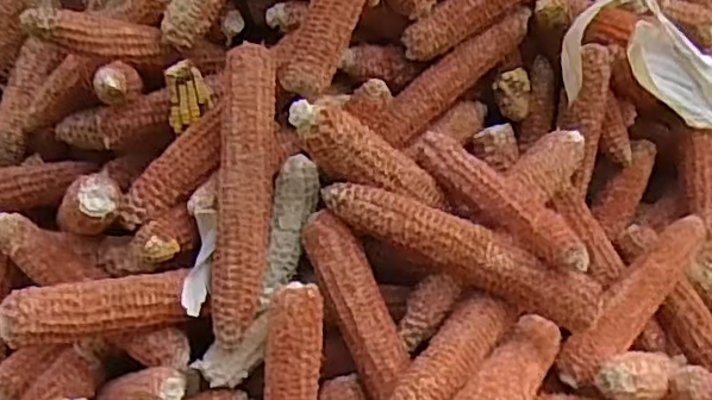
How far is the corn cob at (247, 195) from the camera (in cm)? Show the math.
Edges: (253, 43), (236, 342)
Real span ≈ 18.4 cm
Span in pixels = sqrt((253 - 236)^2 + (342 - 43)^2) = 299 px
Focal length ≈ 740 px
Depth = focal length * real span / span in pixels = 740 * 18.4 / 299 = 45.5 cm
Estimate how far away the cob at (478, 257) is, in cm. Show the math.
Edges: (323, 188), (597, 316)
Real span ≈ 18.1 cm
Span in pixels = sqrt((597 - 323)^2 + (316 - 188)^2) = 302 px
Depth = focal length * real span / span in pixels = 740 * 18.1 / 302 = 44.4 cm
